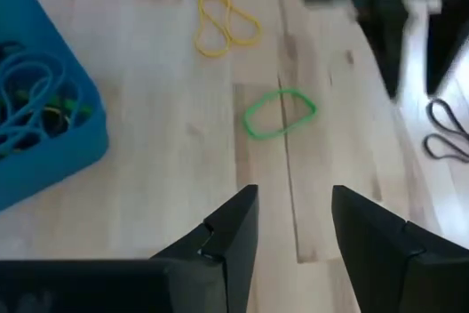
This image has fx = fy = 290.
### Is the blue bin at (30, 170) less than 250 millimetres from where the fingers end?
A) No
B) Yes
B

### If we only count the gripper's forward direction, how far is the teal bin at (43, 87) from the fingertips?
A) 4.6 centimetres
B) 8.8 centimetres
B

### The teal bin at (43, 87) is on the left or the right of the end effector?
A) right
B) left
B

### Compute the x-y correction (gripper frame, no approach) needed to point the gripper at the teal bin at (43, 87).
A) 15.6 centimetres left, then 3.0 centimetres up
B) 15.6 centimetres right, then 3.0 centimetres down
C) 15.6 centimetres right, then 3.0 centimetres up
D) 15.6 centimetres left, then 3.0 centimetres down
A

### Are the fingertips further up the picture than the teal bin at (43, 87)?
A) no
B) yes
A

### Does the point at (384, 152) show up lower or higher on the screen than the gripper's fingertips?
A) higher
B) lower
A

